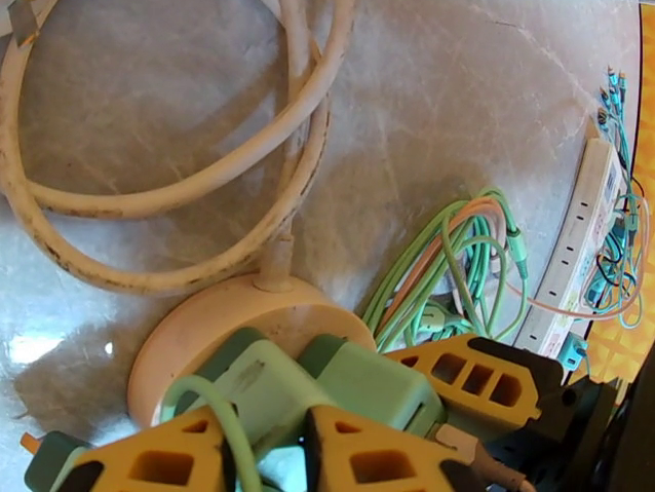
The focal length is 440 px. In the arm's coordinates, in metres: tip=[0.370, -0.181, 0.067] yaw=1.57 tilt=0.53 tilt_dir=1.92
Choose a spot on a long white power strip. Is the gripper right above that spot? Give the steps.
Long white power strip: at (543, 332)
Spot straight below the gripper: (275, 410)
Offset right in the image ≈ 0.302 m
Offset up in the image ≈ -0.128 m, ignoring height (the point only appears above the landing spot because of the viewpoint)
Image right, in the arm's axes = (cos(yaw), sin(yaw)) = (cos(1.57), sin(1.57)) = (0.001, 1.000)
Image up, in the arm's axes = (-sin(yaw), cos(yaw)) = (-1.000, 0.001)
Move = offset right * image right + offset up * image up = 0.302 * (0.001, 1.000) + (-0.128) * (-1.000, 0.001) = (0.128, 0.302) m
Target = tip + move = (0.370, -0.181) + (0.128, 0.302) = (0.498, 0.121) m
Length of the move = sqrt(0.128^2 + 0.302^2) = 0.328 m
Lined up (within 0.02 m)? 0.328 >= 0.02, so no
